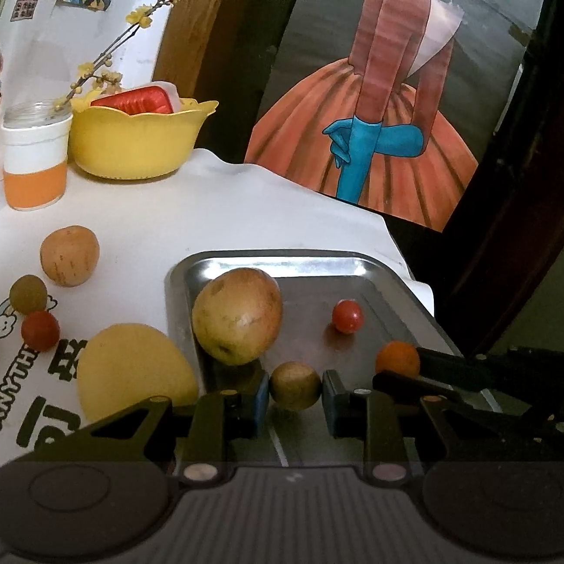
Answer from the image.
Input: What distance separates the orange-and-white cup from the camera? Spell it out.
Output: Twenty-two centimetres
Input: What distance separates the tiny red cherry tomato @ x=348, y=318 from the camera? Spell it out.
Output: Twenty-three centimetres
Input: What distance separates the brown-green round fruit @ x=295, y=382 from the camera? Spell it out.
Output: Fourteen centimetres
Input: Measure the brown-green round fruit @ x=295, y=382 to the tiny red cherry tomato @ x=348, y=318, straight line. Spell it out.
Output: Ten centimetres
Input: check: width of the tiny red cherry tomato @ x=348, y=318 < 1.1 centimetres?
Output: No
